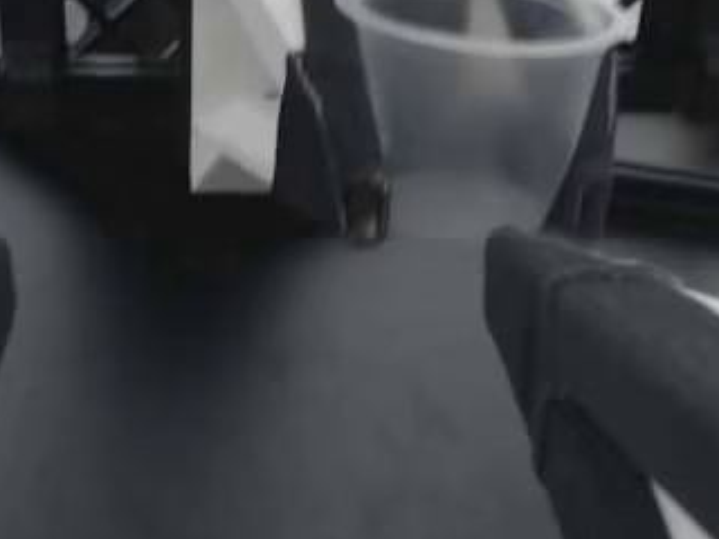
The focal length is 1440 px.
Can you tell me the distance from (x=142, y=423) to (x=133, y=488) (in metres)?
0.032

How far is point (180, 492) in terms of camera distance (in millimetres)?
445

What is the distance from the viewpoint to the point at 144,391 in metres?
0.483

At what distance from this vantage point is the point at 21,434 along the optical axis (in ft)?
1.491

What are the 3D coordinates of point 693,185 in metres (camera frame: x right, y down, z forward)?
(0.147, -0.037, 0.640)

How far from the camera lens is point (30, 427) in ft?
1.504

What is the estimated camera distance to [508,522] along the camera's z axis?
461 millimetres

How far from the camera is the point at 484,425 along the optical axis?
1.645 feet

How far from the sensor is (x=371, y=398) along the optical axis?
1.650 ft

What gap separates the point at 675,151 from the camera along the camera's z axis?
0.718 m

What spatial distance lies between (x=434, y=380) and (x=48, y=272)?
149mm

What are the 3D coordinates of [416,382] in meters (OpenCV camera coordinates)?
(0.020, 0.040, 0.515)

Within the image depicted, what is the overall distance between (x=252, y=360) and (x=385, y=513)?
3.32 inches

